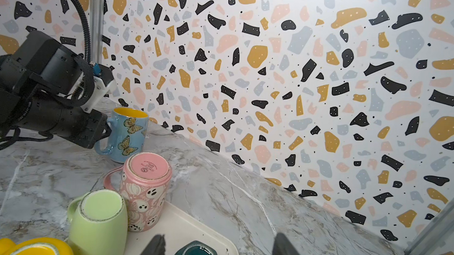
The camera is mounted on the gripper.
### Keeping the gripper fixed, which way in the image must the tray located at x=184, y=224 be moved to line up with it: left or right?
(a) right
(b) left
a

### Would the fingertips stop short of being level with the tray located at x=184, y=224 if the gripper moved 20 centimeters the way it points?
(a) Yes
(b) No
a

